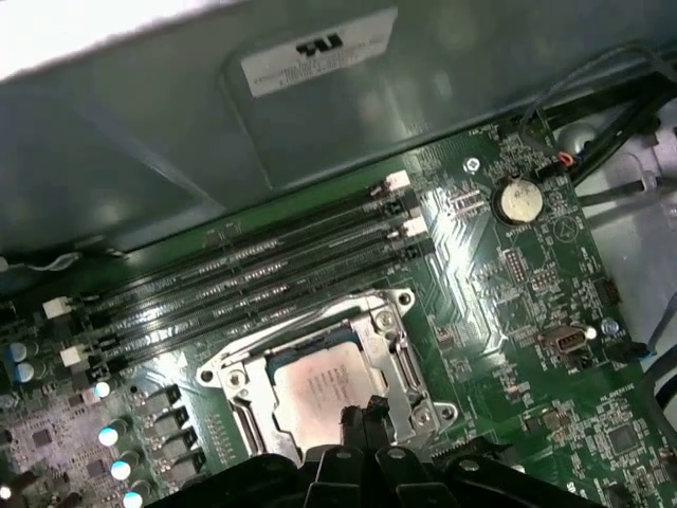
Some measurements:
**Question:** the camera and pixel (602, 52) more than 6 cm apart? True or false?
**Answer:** True.

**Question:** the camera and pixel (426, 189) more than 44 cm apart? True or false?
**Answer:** False.

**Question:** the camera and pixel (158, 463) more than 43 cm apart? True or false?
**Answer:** False.

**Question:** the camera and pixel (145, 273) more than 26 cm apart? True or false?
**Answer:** False.

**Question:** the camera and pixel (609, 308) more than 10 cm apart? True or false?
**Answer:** True.

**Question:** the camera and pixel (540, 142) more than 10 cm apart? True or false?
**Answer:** True.

